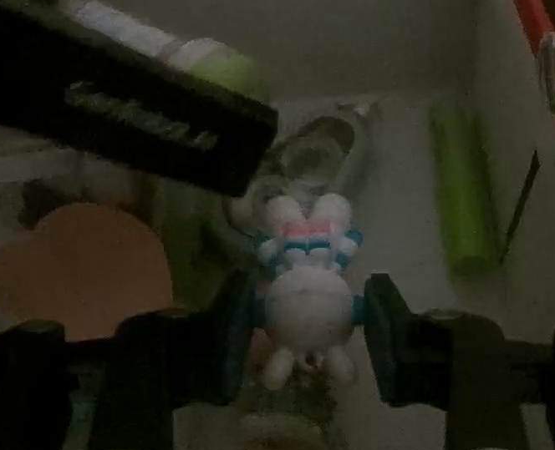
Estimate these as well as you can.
point (537,399) depth value	87 mm
point (175,133) distance from lens	147 mm
camera depth of point (545,285)	173 mm
lens-to-point (547,48) distance	157 mm
point (553,170) observed depth	156 mm
point (201,257) distance from lens	230 mm
point (486,127) z-depth	234 mm
